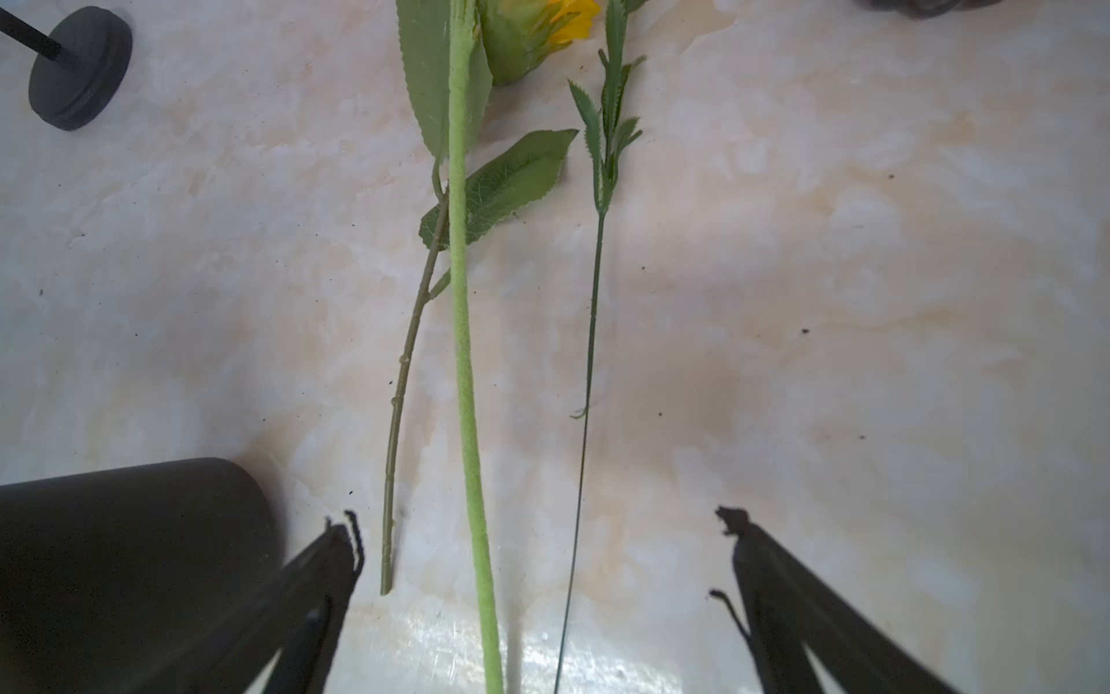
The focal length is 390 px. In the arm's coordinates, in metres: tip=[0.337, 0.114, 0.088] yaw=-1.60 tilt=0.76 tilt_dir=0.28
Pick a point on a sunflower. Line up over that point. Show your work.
Sunflower: at (529, 30)
Where the gripper would land: (594, 506)
Error right in the image: about -0.018 m
Error up in the image: about 0.202 m
Image right, in the arm's axes = (cos(yaw), sin(yaw)) = (cos(-1.60), sin(-1.60)) = (-0.029, -1.000)
Image up, in the arm's axes = (-sin(yaw), cos(yaw)) = (1.000, -0.029)
Move = error right * image right + error up * image up = -0.018 * (-0.029, -1.000) + 0.202 * (1.000, -0.029) = (0.203, 0.012) m
New position = tip + move = (0.337, 0.114) + (0.203, 0.012) = (0.540, 0.126) m
Length of the move = sqrt(0.203^2 + 0.012^2) = 0.203 m
Already lined up (within 0.02 m)? 0.203 >= 0.02, so no
